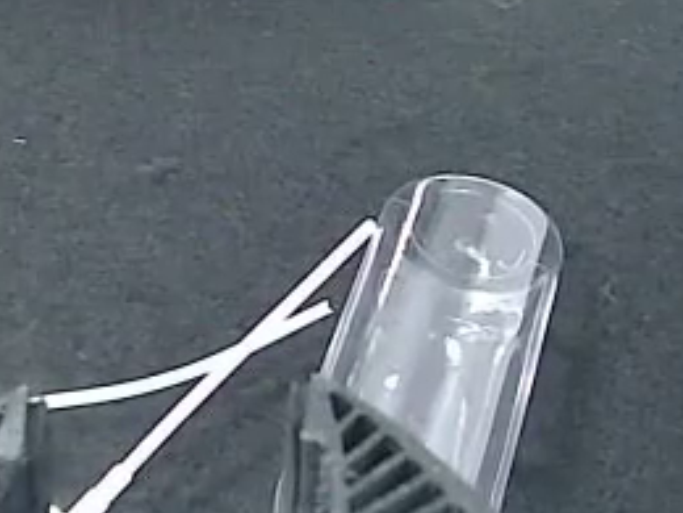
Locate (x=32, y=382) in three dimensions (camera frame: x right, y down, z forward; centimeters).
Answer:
(-7.6, 3.2, 28.9)

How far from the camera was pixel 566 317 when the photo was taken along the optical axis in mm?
307

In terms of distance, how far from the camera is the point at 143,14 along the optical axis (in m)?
0.370

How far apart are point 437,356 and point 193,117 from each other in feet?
0.393

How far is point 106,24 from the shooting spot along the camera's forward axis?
0.367 m

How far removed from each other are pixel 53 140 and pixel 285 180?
0.069 m

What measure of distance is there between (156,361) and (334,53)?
118 millimetres

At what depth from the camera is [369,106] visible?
1.142 feet

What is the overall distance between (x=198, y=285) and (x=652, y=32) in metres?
0.159

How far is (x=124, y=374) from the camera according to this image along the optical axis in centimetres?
29.2

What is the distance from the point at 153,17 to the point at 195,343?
122 millimetres

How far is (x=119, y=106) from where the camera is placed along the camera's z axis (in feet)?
1.137

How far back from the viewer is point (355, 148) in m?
0.338

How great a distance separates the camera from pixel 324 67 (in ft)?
1.173

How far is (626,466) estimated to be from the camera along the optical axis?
28.4 cm

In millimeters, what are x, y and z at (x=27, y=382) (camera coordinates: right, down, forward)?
(-77, 32, 289)

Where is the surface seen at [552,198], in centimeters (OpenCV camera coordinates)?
(5.5, -1.6, 33.0)

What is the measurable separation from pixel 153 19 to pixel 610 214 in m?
0.149
